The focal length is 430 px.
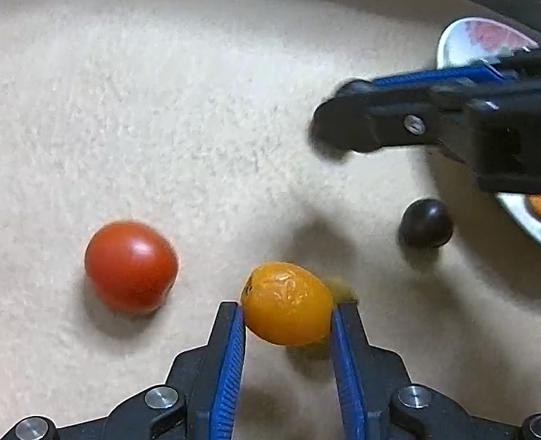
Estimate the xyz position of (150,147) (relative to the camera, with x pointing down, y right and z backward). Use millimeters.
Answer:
(-31, -52, -179)

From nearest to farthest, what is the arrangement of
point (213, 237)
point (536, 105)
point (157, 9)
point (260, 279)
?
1. point (536, 105)
2. point (260, 279)
3. point (213, 237)
4. point (157, 9)

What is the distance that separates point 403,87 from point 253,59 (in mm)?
117

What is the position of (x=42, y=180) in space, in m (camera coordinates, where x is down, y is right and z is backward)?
(-0.016, -0.094, -0.161)

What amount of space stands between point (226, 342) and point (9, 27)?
0.645 feet

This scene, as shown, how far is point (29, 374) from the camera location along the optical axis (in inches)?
5.19

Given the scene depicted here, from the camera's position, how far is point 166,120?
18.6 cm

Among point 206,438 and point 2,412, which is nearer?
point 206,438

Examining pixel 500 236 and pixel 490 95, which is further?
pixel 500 236

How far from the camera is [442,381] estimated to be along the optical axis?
172mm

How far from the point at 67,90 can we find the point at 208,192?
0.272 feet

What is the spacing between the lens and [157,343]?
15.0cm

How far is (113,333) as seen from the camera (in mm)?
147

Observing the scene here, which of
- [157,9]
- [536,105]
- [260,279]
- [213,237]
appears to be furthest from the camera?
[157,9]

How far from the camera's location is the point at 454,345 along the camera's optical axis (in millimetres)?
181

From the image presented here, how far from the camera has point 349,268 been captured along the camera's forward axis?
18.3 centimetres

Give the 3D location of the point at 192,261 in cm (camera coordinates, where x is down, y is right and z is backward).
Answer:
(1.6, -3.0, -16.6)

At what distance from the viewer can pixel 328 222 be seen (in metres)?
0.189

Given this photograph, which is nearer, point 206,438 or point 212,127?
point 206,438

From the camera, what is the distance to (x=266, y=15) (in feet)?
0.746

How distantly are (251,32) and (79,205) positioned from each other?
13.0cm

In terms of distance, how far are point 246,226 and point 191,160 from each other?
37 millimetres
